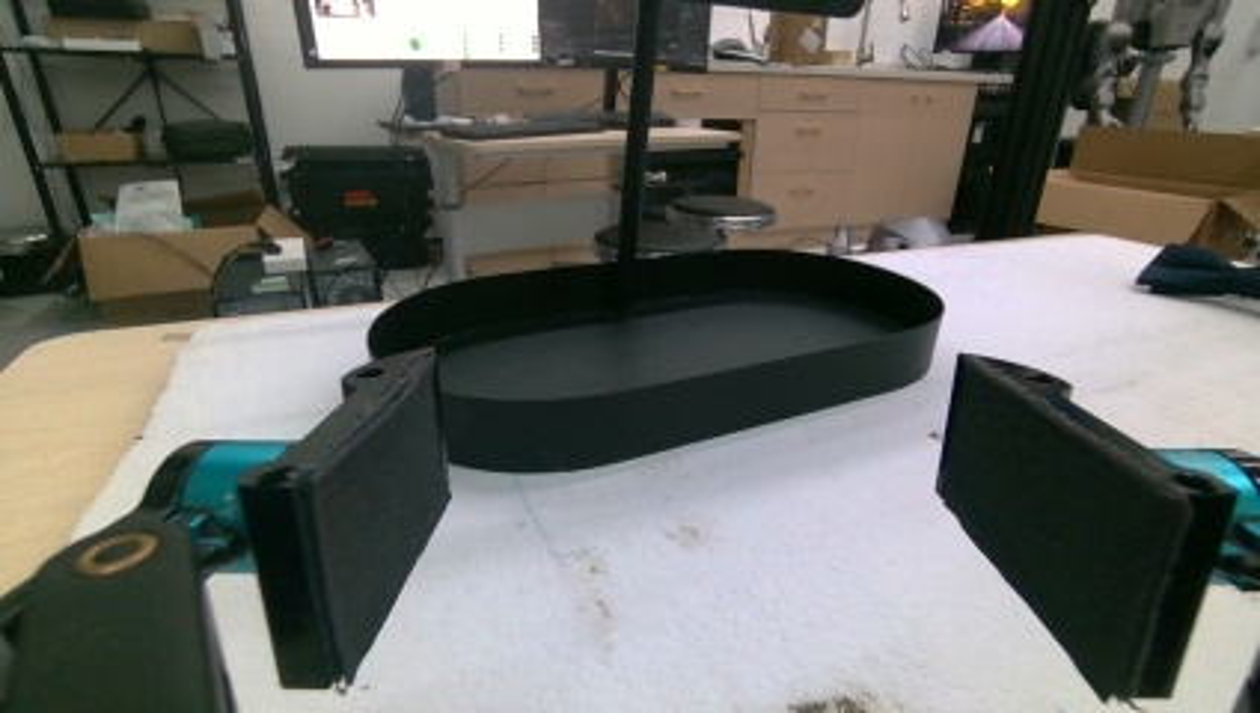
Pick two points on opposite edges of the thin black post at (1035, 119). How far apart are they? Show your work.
Real span ≈ 10.3 cm
Endpoints: (1011, 113), (1059, 126)
Span in the image = √((1059 − 1011)² + (126 − 113)²) = 50 px
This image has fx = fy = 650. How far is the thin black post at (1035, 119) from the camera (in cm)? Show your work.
Distance from the camera = focal length × real span / span in the image = 650 × 10.3 / 50 = 133.9 cm
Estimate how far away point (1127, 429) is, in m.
0.289
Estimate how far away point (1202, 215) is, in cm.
154.9
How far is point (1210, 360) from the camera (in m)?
0.369
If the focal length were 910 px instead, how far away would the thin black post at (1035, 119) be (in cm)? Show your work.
Distance from the camera = focal length × real span / span in the image = 910 × 10.3 / 50 = 187.5 cm
